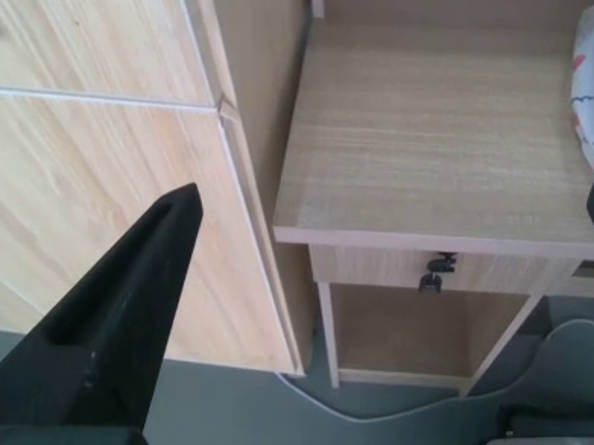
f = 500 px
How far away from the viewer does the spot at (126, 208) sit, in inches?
The camera is 22.9 in from the spot at (126, 208).

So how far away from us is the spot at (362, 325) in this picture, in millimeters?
That's 1029 mm.

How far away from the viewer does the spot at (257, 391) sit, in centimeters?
I'd estimate 110.3 cm.

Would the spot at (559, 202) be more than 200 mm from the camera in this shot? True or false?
true

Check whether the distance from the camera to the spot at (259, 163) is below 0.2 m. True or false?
false

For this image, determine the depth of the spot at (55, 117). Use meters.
Roughly 0.469 m from the viewpoint.

